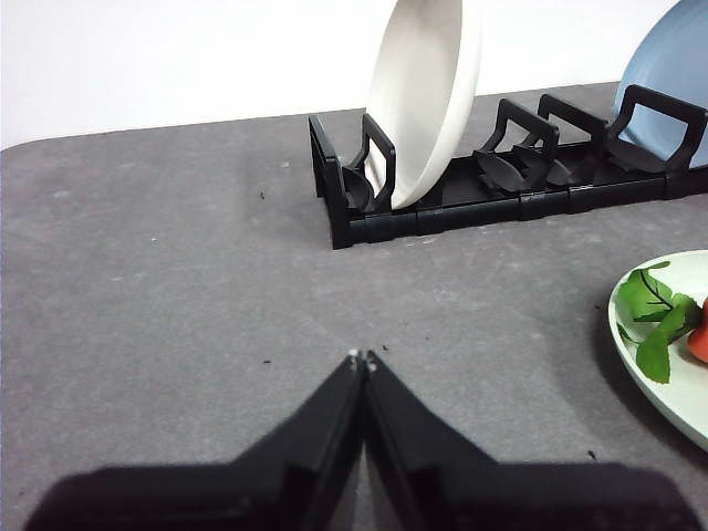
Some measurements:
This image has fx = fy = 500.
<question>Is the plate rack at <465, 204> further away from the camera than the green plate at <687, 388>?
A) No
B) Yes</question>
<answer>B) Yes</answer>
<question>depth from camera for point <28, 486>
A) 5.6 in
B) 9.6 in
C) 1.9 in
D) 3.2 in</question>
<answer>B) 9.6 in</answer>
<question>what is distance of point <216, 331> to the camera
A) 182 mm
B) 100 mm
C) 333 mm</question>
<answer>C) 333 mm</answer>
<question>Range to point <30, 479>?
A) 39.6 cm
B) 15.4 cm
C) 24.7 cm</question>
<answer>C) 24.7 cm</answer>
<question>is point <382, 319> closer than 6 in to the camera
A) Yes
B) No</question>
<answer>B) No</answer>
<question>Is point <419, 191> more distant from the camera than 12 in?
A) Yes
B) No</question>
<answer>A) Yes</answer>
